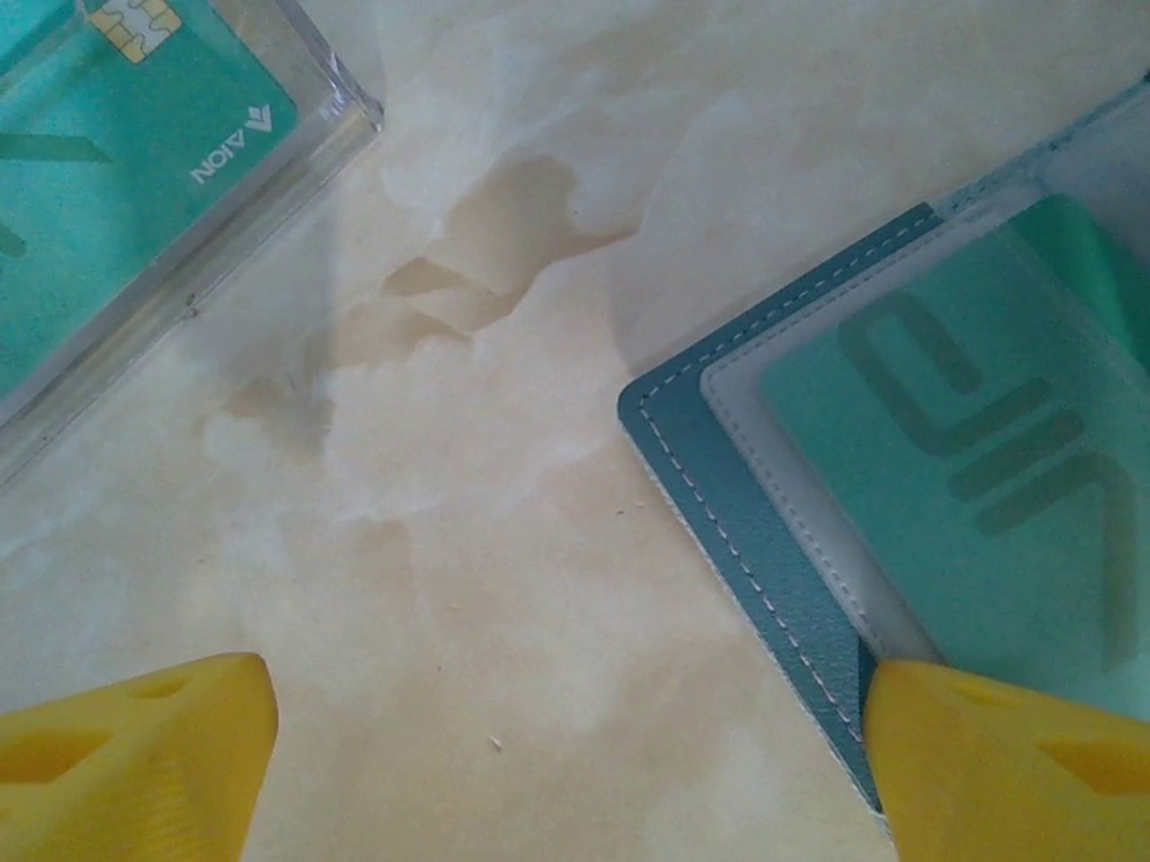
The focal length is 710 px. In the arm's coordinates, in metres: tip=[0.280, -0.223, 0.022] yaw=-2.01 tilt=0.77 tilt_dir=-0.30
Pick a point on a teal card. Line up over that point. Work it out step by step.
Teal card: at (953, 485)
Where the gripper would land: (578, 691)
Error right in the image: about 0.053 m
Error up in the image: about 0.027 m
Image right, in the arm's axes = (cos(yaw), sin(yaw)) = (cos(-2.01), sin(-2.01)) = (-0.425, -0.905)
Image up, in the arm's axes = (-sin(yaw), cos(yaw)) = (0.905, -0.425)
Move = error right * image right + error up * image up = 0.053 * (-0.425, -0.905) + 0.027 * (0.905, -0.425) = (0.002, -0.059) m
Target = tip + move = (0.280, -0.223) + (0.002, -0.059) = (0.282, -0.282) m
Length of the move = sqrt(0.002^2 + (-0.059)^2) = 0.059 m
Already lined up (within 0.02 m)? 0.059 >= 0.02, so no
